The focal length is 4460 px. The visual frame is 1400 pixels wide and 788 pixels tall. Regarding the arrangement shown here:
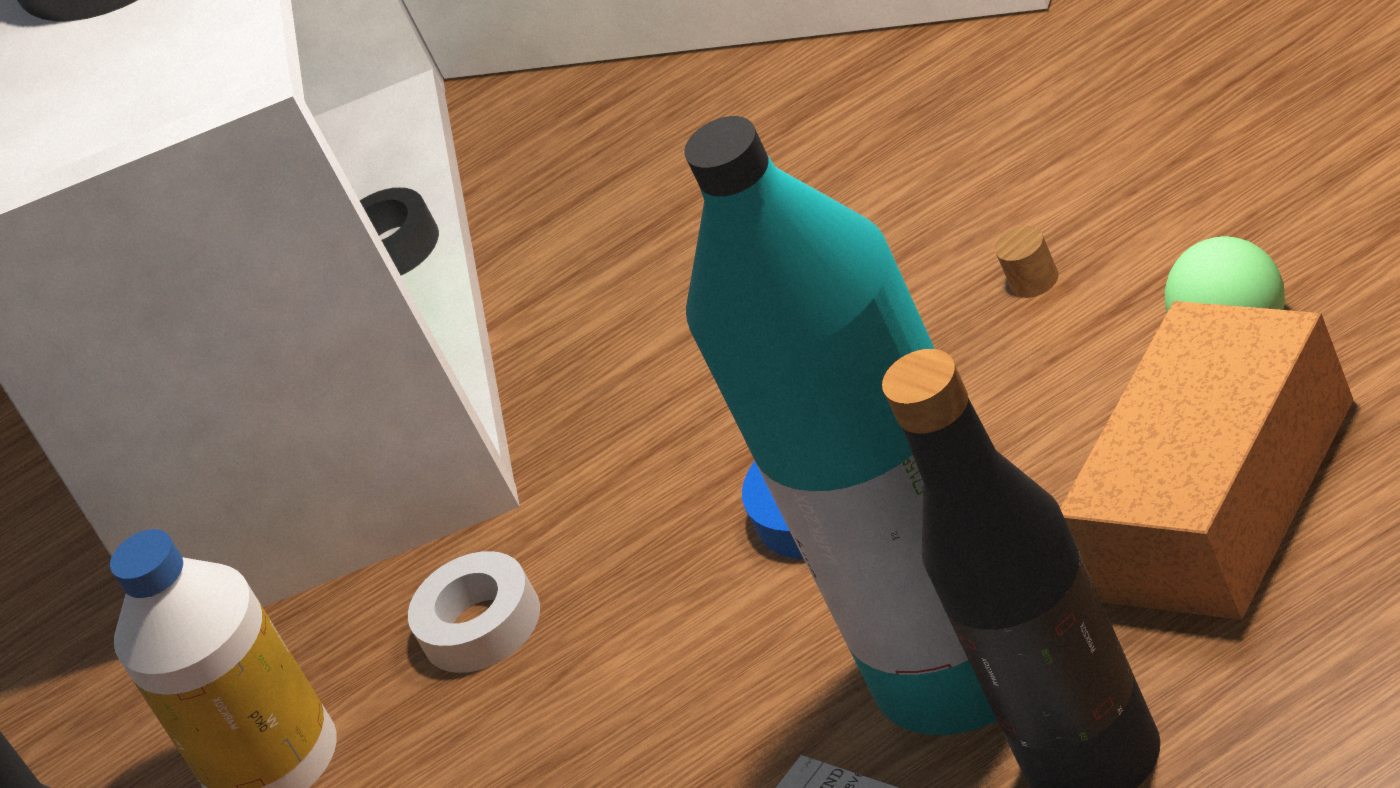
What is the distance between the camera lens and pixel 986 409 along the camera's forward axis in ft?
6.81

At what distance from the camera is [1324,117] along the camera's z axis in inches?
84.24

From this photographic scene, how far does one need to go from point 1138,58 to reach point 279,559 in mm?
494

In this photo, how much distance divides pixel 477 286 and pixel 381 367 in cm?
20.4

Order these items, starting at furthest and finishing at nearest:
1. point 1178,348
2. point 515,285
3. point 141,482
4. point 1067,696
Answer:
1. point 515,285
2. point 141,482
3. point 1178,348
4. point 1067,696

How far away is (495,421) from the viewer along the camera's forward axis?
2177 millimetres

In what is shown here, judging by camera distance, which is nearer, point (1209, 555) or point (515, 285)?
point (1209, 555)

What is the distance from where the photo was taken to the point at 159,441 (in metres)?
2.09

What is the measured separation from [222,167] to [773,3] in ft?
1.38

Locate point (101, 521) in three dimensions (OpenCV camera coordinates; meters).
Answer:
(-0.284, 0.060, 2.116)

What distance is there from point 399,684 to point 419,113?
1.352ft

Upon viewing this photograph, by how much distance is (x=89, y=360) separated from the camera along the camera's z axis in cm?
205.5

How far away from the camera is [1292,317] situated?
1961 millimetres

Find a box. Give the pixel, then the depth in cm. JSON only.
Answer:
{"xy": [1207, 458], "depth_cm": 191.7}

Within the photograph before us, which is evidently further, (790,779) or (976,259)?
(976,259)

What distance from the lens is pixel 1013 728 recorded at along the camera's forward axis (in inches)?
72.87

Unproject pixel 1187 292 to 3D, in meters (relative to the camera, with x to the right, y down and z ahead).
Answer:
(0.220, -0.046, 2.012)

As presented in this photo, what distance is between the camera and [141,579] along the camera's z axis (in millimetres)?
1984
